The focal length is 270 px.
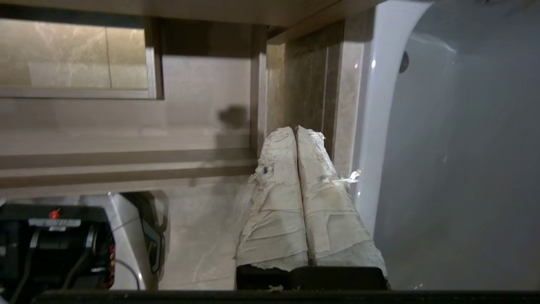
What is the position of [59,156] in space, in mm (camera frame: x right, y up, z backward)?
(-555, -17, -702)

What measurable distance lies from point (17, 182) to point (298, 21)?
2.251 feet

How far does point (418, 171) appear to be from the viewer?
99.5cm

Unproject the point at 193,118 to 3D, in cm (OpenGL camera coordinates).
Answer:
(-22.1, 9.2, -77.2)

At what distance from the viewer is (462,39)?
2.830ft

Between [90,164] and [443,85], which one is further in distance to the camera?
[443,85]

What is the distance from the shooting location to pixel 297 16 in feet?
1.50

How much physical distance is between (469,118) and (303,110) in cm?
61.9

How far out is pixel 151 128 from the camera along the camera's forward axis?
29.50 inches

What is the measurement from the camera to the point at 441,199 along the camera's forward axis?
1.01 metres

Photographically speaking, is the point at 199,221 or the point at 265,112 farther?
the point at 199,221

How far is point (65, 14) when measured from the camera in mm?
643

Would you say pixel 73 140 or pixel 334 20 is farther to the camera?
pixel 73 140

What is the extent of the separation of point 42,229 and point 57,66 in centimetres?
51.0

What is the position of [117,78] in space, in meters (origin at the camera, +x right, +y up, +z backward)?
(-0.520, 0.244, -0.913)

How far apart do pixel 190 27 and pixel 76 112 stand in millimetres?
367

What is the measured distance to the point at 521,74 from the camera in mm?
755

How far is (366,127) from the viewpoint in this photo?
0.54m

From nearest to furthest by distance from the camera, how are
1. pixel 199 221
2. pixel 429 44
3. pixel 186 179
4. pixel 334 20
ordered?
pixel 334 20
pixel 186 179
pixel 429 44
pixel 199 221

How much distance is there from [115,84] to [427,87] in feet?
3.52

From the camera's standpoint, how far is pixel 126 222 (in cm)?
83.6

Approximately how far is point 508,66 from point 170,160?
99.8 centimetres

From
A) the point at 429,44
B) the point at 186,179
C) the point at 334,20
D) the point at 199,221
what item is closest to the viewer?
the point at 334,20
